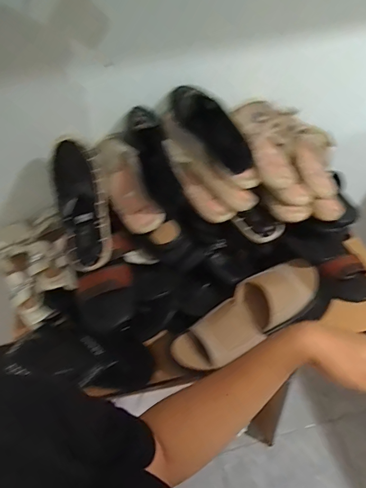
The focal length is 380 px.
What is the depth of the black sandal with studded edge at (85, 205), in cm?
65.2
